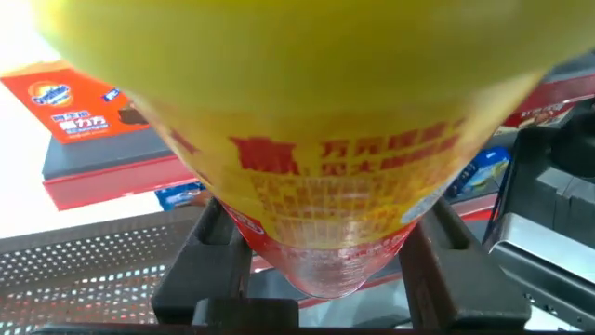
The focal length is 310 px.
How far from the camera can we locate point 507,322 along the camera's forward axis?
0.206 feet

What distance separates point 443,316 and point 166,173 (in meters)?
0.348

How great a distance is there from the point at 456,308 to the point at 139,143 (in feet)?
1.206

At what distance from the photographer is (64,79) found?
0.918ft

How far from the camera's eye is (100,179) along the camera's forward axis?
0.345m

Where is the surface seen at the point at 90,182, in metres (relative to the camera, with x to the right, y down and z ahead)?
(-0.231, 0.013, 0.343)

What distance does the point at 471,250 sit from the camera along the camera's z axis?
0.075 m

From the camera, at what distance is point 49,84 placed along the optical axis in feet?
0.915

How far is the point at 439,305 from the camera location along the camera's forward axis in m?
0.069

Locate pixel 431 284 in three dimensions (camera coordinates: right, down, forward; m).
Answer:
(0.033, 0.027, 0.074)

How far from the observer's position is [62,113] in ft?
1.008

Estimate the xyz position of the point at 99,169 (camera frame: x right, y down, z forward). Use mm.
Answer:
(-220, -2, 342)

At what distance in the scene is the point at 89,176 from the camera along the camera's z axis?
0.340 meters

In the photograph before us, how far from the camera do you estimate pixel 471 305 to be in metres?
0.064
